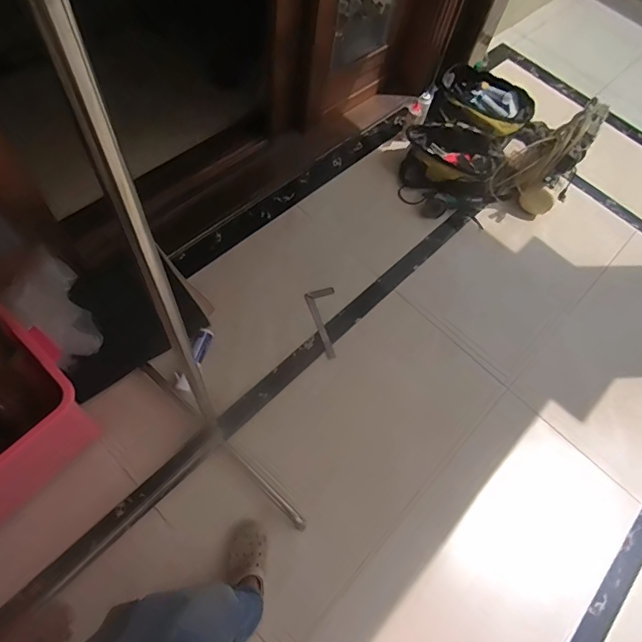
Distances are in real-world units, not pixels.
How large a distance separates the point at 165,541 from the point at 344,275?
117.0cm

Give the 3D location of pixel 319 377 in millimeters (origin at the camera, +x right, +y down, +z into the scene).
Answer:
(-6, 215, 1697)

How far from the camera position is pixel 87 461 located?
1501 millimetres

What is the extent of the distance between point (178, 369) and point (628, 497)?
1.65m

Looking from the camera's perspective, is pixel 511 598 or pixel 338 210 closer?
pixel 511 598

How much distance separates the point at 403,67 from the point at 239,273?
1374 millimetres

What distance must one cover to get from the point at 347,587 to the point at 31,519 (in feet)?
3.34

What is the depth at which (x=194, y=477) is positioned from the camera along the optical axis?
1.47 meters

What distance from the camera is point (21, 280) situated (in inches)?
58.75

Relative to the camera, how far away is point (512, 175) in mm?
2099

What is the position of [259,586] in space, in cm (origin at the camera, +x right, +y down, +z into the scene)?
(-17.4, 75.1, 126.3)

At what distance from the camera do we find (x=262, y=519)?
141.1 cm

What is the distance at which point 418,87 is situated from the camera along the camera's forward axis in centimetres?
229.7

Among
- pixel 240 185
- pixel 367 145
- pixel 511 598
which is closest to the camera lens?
pixel 511 598

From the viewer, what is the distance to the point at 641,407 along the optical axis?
5.562 ft

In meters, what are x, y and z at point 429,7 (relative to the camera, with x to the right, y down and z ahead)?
(0.500, -1.450, 2.049)

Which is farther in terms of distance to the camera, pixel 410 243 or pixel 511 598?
pixel 410 243

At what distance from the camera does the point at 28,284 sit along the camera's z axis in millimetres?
1495

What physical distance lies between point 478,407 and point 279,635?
1.03 metres

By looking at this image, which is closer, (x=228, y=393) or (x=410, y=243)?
(x=228, y=393)

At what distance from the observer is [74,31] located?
1.095ft

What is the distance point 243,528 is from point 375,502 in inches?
17.97

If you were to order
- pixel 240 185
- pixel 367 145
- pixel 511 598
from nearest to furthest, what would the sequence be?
pixel 511 598 < pixel 240 185 < pixel 367 145
